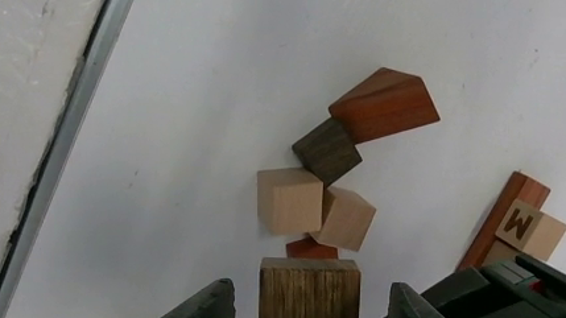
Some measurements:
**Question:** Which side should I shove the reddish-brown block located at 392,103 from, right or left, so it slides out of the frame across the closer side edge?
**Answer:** left

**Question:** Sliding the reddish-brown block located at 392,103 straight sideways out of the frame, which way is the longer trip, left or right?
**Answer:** left

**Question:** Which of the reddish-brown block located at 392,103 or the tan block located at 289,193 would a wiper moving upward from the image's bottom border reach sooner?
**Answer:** the tan block

